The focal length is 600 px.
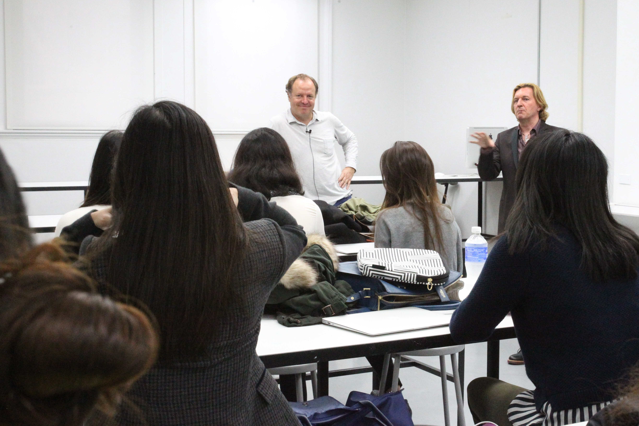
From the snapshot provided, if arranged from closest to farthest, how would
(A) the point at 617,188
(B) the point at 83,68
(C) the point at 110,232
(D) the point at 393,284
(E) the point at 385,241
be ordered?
(C) the point at 110,232 < (D) the point at 393,284 < (E) the point at 385,241 < (A) the point at 617,188 < (B) the point at 83,68

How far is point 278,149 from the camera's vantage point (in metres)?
2.55

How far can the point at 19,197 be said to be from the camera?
436 mm

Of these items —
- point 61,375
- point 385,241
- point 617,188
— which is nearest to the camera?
point 61,375

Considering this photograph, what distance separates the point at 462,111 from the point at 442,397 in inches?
187

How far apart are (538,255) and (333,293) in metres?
0.73

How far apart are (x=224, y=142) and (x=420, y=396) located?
4636 millimetres

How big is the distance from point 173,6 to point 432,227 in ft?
17.1

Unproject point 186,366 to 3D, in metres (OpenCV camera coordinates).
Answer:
(-0.25, 0.29, 1.13)

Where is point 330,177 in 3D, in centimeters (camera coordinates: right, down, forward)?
(9, -29, 490)

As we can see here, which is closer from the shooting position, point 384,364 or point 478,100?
point 384,364

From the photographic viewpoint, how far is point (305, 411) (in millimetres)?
1634

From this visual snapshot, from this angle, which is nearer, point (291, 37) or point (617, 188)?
point (617, 188)

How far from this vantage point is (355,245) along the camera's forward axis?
132 inches

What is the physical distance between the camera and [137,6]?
6.48m

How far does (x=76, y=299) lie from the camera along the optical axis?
0.37 metres

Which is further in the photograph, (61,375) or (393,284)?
(393,284)

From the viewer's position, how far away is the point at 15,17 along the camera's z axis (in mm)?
5949

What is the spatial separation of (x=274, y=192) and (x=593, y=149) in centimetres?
141

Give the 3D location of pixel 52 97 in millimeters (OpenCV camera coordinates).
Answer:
(-2766, -1194, 6176)

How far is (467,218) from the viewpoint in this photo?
7094 millimetres

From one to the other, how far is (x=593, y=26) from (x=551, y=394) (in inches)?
186

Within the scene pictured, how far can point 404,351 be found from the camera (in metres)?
1.71
